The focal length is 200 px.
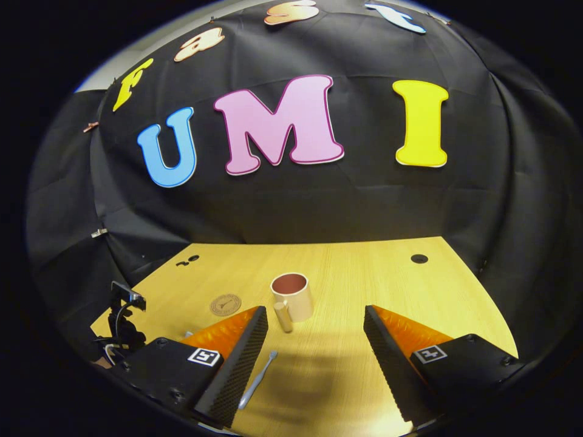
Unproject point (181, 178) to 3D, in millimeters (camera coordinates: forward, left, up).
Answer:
(599, 393, 160)

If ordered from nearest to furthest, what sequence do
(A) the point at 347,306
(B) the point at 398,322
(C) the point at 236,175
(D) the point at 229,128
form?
1. (B) the point at 398,322
2. (A) the point at 347,306
3. (D) the point at 229,128
4. (C) the point at 236,175

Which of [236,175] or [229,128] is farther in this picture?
[236,175]

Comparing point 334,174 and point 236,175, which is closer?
point 334,174

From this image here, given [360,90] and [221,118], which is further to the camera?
[221,118]

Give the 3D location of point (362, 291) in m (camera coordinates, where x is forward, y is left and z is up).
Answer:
(0.398, -0.161, -0.191)

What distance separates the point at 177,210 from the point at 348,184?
0.653 metres

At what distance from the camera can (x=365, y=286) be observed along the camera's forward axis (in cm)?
41.4

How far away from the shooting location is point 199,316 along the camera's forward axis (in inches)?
15.65

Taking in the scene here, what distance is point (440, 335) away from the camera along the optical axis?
68 mm

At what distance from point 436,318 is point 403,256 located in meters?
0.261

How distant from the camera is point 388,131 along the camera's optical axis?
1.378 feet

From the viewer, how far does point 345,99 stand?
40.6 centimetres

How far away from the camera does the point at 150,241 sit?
76.7 cm

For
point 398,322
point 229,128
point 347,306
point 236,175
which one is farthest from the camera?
point 236,175

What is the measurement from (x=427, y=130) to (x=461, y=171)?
0.591ft

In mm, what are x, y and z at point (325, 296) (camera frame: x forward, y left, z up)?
(415, -75, -205)

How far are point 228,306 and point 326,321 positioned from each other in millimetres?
248

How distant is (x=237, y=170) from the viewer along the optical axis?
55.6cm

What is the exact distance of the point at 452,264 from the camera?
0.381 meters

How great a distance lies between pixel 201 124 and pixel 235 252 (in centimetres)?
53.1

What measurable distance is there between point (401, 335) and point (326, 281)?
1.310ft

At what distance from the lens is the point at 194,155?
551 millimetres
